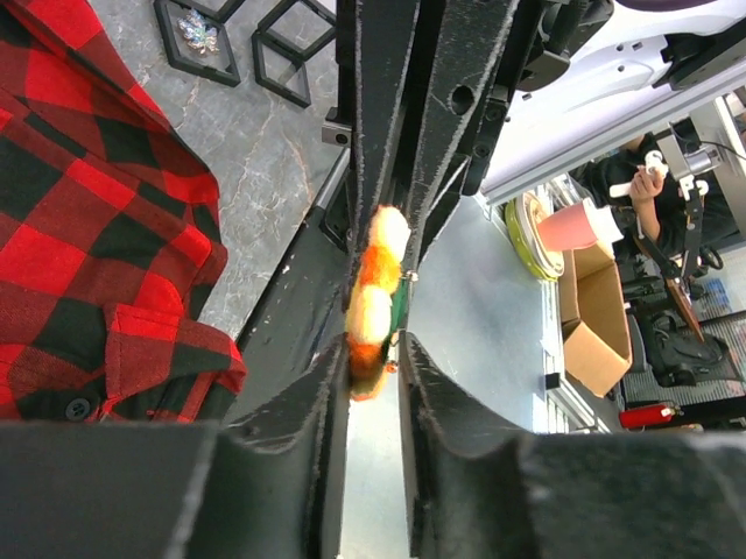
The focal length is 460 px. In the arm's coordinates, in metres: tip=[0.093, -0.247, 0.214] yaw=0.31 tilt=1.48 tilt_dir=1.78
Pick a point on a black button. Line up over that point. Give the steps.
Black button: at (78, 408)
Where the gripper would land: (128, 439)
Offset right in the picture ≈ -0.036 m
Offset up in the picture ≈ 0.007 m
Picture right, in the arm's axes = (cos(yaw), sin(yaw)) = (cos(0.31), sin(0.31)) = (0.952, 0.305)
Picture up, in the arm's axes = (-sin(yaw), cos(yaw)) = (-0.305, 0.952)
Move = offset right · picture right + offset up · picture up = -0.036 · (0.952, 0.305) + 0.007 · (-0.305, 0.952) = (-0.036, -0.004) m
Target = tip + move = (0.093, -0.247) + (-0.036, -0.004) = (0.057, -0.251) m
Distance to move = √((-0.036)² + (-0.004)²) = 0.036 m
Lined up before moving (within 0.02 m)? 0.036 ≥ 0.02, so no
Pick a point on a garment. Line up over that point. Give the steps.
Garment: at (112, 253)
Where the gripper would land: (128, 439)
Offset right in the picture ≈ -0.044 m
Offset up in the picture ≈ 0.109 m
Picture right, in the arm's axes = (cos(yaw), sin(yaw)) = (cos(0.31), sin(0.31)) = (0.952, 0.305)
Picture up, in the arm's axes = (-sin(yaw), cos(yaw)) = (-0.305, 0.952)
Move = offset right · picture right + offset up · picture up = -0.044 · (0.952, 0.305) + 0.109 · (-0.305, 0.952) = (-0.075, 0.090) m
Target = tip + move = (0.093, -0.247) + (-0.075, 0.090) = (0.018, -0.157) m
Distance to move = √((-0.075)² + 0.090²) = 0.117 m
Lined up before moving (within 0.02 m)? 0.117 ≥ 0.02, so no
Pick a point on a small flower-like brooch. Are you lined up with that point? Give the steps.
Small flower-like brooch: at (201, 37)
Where the gripper would land: (128, 439)
Offset right in the picture ≈ -0.041 m (as if seen from straight overhead; perspective puts the point's pixel right of the landing spot)
Offset up in the picture ≈ 0.352 m
Picture right, in the arm's axes = (cos(yaw), sin(yaw)) = (cos(0.31), sin(0.31)) = (0.952, 0.305)
Picture up, in the arm's axes = (-sin(yaw), cos(yaw)) = (-0.305, 0.952)
Move = offset right · picture right + offset up · picture up = -0.041 · (0.952, 0.305) + 0.352 · (-0.305, 0.952) = (-0.146, 0.323) m
Target = tip + move = (0.093, -0.247) + (-0.146, 0.323) = (-0.053, 0.076) m
Distance to move = √((-0.146)² + 0.323²) = 0.354 m
Lined up (within 0.02 m)? 0.354 ≥ 0.02, so no
